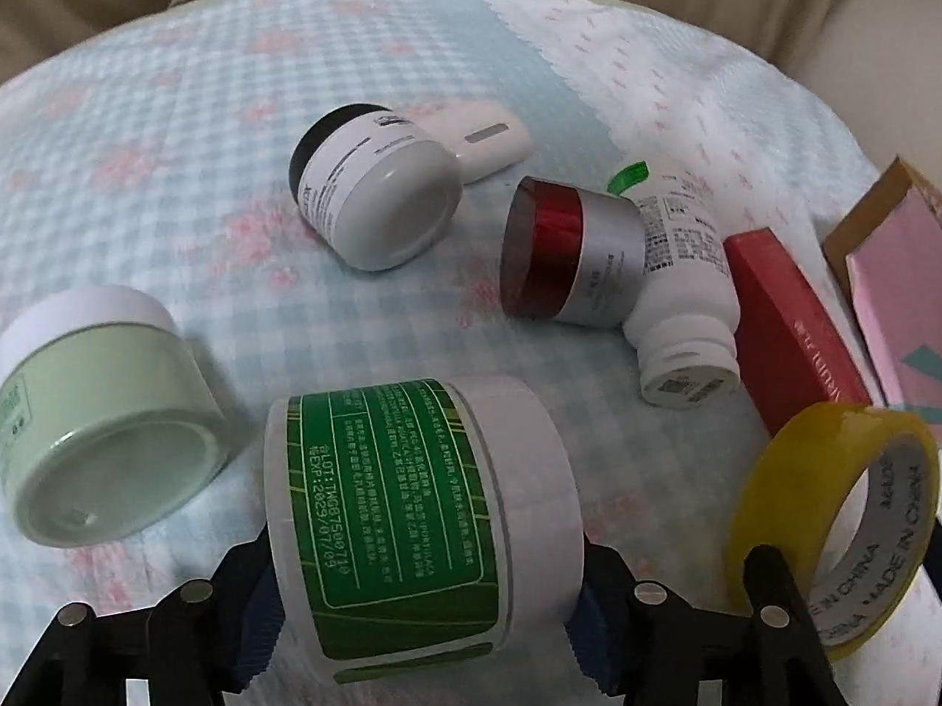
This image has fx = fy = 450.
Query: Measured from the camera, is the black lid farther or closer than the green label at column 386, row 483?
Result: Farther
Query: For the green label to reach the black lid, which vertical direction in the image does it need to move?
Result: Up
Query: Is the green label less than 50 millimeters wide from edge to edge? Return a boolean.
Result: True
